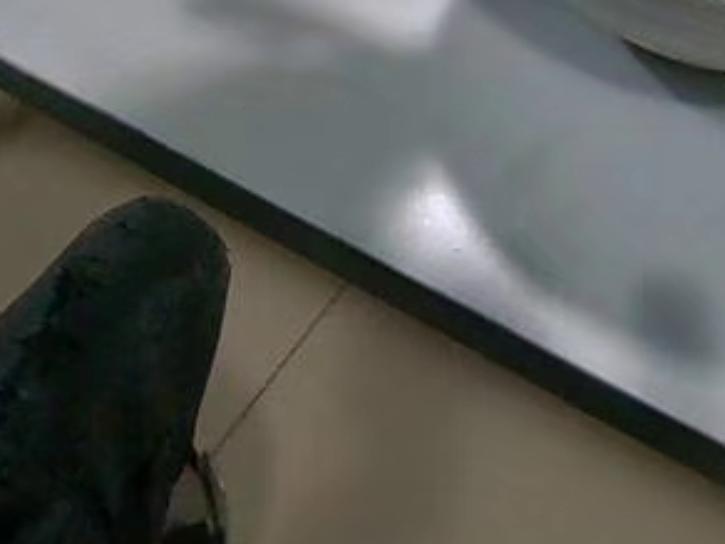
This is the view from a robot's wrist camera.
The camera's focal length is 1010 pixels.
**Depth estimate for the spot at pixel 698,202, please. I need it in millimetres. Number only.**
214

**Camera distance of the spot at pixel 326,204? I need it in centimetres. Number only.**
22.4

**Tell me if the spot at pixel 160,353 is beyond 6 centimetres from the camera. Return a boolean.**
true

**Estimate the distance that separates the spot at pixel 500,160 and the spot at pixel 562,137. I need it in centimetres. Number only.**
1.6

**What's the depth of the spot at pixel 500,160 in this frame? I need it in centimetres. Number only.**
22.7

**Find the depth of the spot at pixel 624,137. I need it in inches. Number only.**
8.9

